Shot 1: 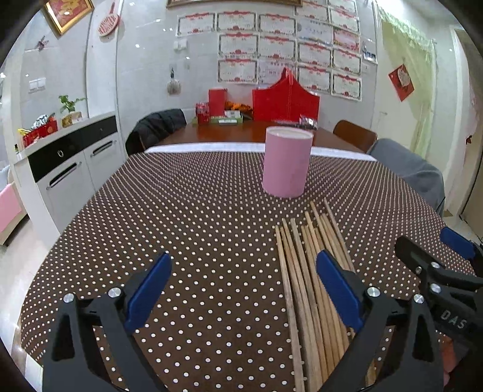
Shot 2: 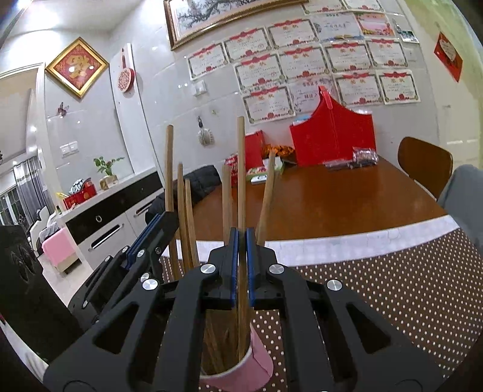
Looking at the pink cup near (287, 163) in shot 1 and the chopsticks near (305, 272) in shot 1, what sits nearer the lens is the chopsticks.
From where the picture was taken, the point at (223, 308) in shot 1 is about 6.2 inches away.
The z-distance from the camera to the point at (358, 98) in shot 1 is 43.3 inches.
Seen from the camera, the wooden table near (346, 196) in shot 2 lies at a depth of 19.2 inches.
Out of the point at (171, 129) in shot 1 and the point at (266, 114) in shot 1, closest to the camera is the point at (171, 129) in shot 1.
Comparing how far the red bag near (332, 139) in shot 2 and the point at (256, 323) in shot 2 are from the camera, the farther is the red bag near (332, 139) in shot 2.
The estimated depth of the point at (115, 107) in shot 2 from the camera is 52.6 inches.
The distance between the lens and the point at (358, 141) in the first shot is 34.0 inches.
